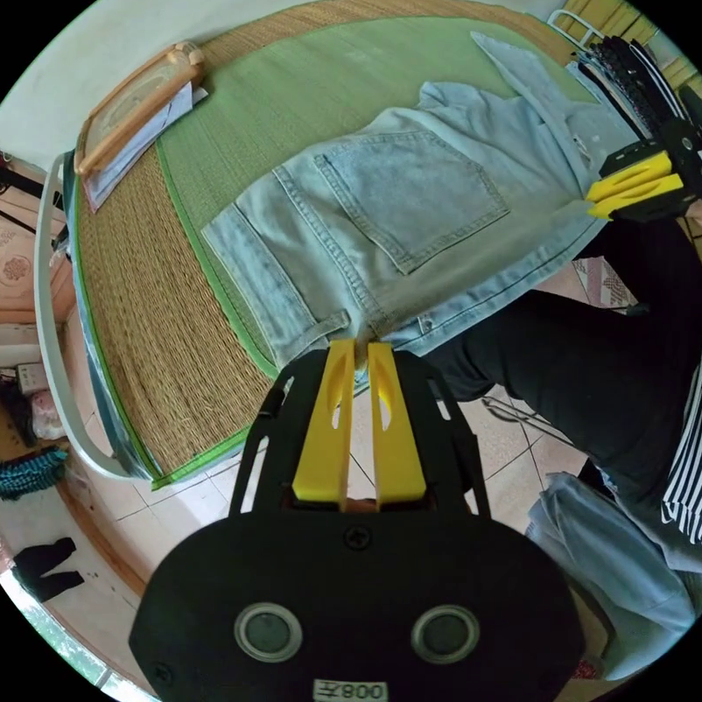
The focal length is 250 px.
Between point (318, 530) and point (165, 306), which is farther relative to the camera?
point (165, 306)

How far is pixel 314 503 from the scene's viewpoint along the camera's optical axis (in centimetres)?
6.1

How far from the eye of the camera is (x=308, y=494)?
0.202 feet

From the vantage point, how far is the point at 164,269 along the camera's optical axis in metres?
0.302

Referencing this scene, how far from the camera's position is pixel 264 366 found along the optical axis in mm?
292

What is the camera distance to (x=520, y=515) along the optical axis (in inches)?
32.50

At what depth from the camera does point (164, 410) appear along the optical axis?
304 millimetres

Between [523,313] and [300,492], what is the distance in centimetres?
36.6

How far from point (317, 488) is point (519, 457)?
1109mm

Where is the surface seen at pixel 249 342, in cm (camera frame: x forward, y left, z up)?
(29.5, 12.7, 1.0)

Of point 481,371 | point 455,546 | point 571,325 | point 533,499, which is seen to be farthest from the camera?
point 533,499

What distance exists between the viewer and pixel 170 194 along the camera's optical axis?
29.4cm

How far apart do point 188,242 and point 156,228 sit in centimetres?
9.1

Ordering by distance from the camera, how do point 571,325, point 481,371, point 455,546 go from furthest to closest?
point 481,371 → point 571,325 → point 455,546

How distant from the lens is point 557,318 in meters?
0.263

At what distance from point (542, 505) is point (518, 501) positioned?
0.360m

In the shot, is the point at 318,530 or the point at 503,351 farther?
the point at 503,351

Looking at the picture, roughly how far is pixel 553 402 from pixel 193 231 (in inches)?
21.54

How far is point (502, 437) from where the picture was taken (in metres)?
0.820

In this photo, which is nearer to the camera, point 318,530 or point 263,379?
point 318,530

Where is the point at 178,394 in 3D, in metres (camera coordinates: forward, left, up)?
(0.301, 0.249, -0.061)

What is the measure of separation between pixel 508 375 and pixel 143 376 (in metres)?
0.556

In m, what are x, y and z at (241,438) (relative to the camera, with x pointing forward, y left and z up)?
(0.297, 0.146, -0.114)
